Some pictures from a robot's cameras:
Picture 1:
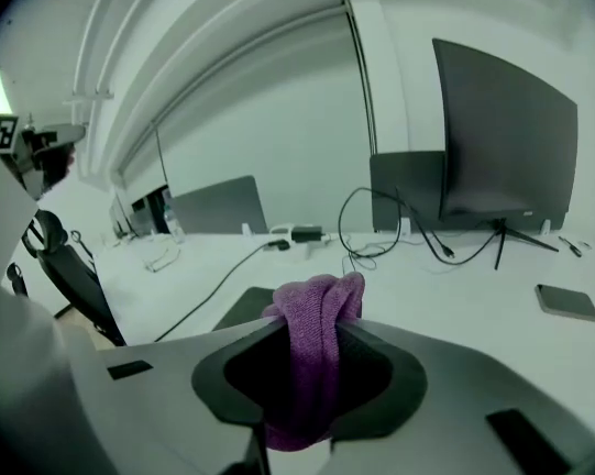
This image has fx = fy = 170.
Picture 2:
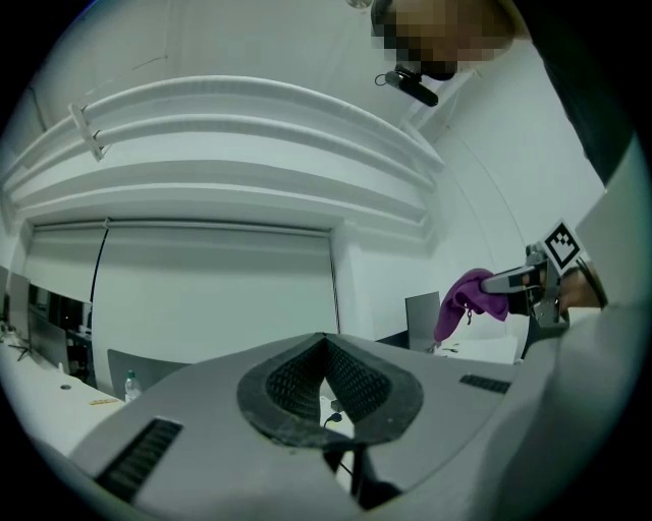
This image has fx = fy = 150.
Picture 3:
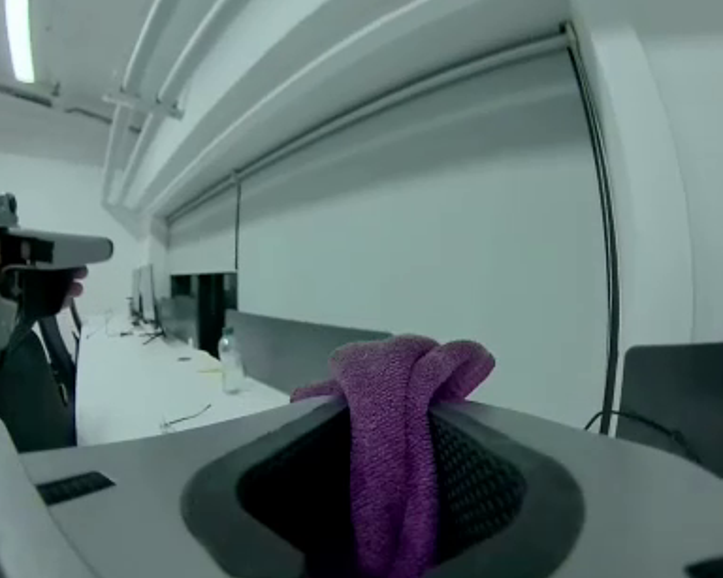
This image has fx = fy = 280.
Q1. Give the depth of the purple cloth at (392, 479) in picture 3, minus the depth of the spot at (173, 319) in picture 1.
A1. -23.5 cm

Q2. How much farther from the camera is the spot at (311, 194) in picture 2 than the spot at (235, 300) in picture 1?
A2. 63.8 cm

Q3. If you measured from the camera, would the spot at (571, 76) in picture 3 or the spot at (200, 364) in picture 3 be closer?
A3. the spot at (571, 76) in picture 3

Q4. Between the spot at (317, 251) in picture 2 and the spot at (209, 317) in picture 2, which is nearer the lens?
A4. the spot at (209, 317) in picture 2

